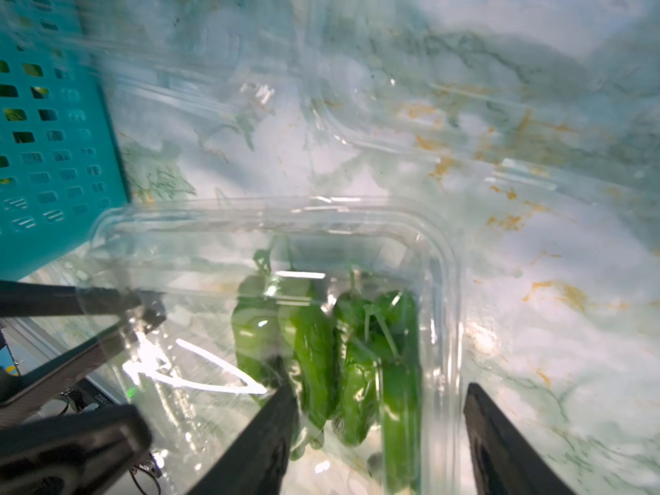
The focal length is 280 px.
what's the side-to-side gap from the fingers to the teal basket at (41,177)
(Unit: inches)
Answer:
7.7 inches left.
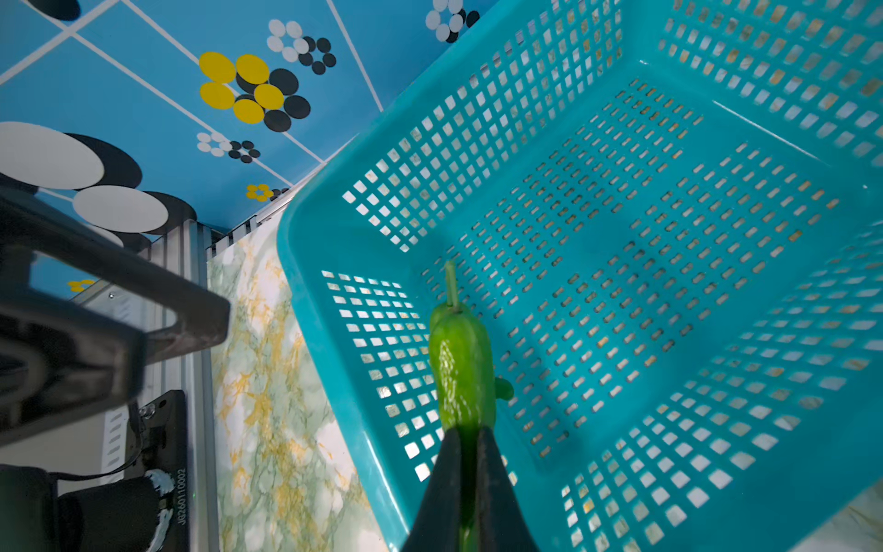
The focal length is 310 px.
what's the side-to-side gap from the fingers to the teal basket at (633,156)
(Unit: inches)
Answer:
5.5 inches right.
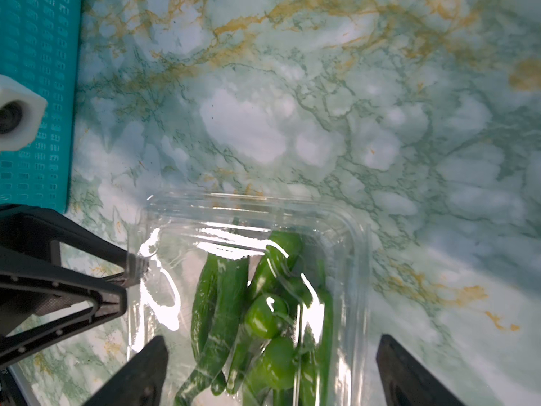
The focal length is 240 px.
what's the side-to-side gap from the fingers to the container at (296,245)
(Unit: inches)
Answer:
0.7 inches right.
